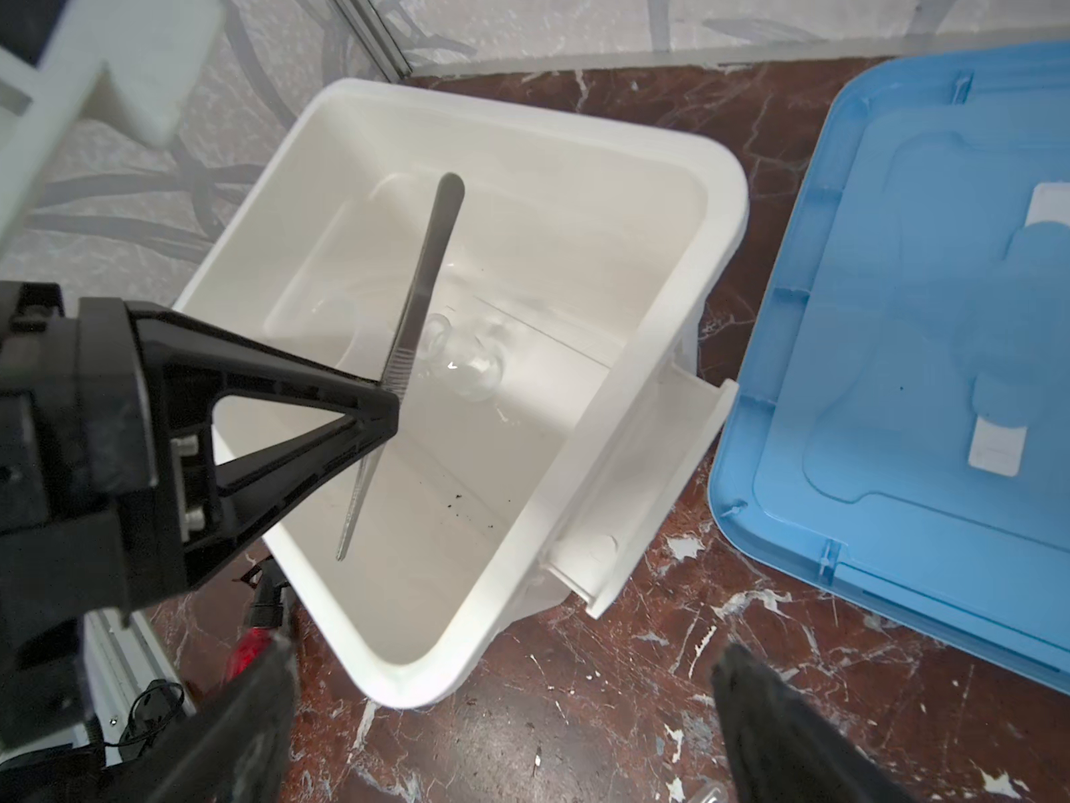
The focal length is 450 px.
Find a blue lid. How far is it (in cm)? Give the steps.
Position in the image: (937, 470)
Edge pixels: (933, 57), (933, 635)
Apparent size = 635 - 57 = 578 px
Real size ≈ 34.1 cm
Distance = focal length · real size / apparent size = 450 · 34.1 / 578 = 26.5 cm
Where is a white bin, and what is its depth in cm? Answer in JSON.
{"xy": [548, 520], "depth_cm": 15.7}
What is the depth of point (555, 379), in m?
0.368
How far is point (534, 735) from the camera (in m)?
0.296
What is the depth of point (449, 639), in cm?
15.8
